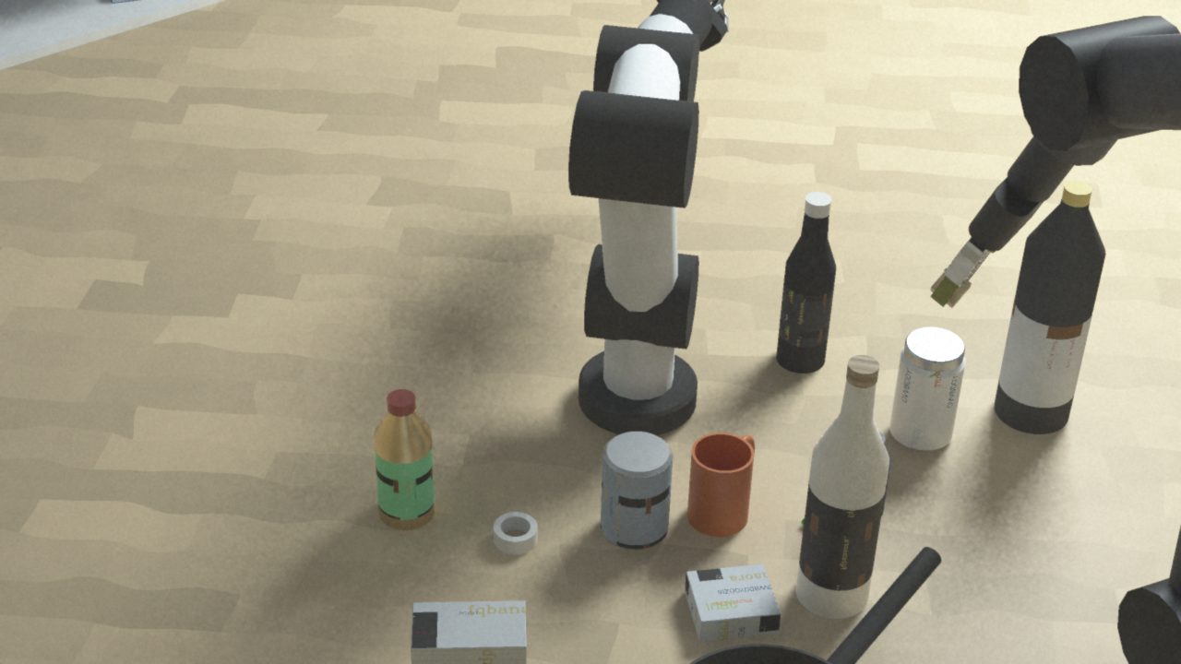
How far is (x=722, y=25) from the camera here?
2366 millimetres

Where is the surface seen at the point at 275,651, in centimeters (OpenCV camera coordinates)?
(-31.5, 32.0, 184.4)

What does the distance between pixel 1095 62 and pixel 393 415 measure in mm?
789

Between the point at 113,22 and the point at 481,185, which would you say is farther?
the point at 113,22

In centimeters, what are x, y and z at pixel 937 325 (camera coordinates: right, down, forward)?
(43.7, -0.9, 232.0)

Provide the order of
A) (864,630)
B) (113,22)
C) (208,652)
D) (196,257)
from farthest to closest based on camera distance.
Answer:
(113,22) > (196,257) > (208,652) > (864,630)

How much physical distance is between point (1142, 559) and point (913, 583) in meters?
0.37

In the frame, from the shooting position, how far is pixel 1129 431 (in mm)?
2157

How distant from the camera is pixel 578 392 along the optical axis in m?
2.16

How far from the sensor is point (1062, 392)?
2.12 metres

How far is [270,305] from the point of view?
91.41 inches

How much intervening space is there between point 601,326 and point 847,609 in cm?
42.1

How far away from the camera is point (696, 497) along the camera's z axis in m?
1.98

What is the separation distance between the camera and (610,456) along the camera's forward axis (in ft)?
6.33

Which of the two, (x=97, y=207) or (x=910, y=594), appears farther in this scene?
(x=97, y=207)

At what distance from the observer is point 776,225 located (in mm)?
2498

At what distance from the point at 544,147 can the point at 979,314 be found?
0.69m
